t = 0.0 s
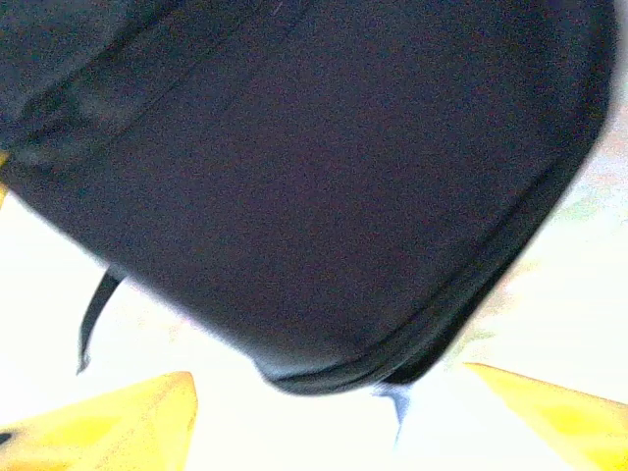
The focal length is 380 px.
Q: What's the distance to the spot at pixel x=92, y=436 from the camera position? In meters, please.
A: 0.073
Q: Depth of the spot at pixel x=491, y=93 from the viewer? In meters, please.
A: 0.185
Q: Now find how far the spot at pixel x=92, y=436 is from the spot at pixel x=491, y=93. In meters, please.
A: 0.202
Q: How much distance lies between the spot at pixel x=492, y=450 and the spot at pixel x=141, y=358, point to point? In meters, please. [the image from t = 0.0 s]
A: 0.321
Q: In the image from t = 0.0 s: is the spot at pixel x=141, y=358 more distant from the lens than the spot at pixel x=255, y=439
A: yes
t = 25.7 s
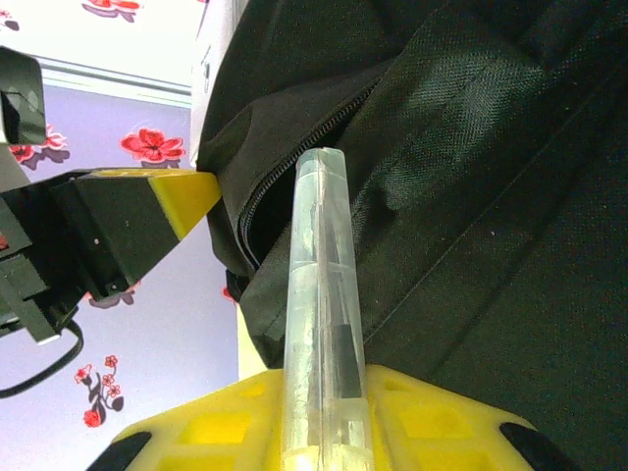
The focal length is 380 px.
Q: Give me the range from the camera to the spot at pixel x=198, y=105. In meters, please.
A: 0.595
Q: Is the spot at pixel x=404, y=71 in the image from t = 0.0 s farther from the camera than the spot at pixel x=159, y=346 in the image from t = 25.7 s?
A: no
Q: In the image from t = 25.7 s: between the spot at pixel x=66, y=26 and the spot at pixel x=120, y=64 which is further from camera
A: spot at pixel x=120, y=64
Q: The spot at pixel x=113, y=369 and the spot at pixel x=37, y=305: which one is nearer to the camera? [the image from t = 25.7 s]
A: spot at pixel x=37, y=305
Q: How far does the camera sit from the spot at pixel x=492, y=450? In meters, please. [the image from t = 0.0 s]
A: 0.075
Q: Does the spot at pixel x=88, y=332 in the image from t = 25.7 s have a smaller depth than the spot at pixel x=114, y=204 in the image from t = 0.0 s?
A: no
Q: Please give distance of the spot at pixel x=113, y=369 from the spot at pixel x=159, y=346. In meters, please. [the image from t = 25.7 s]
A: 0.083
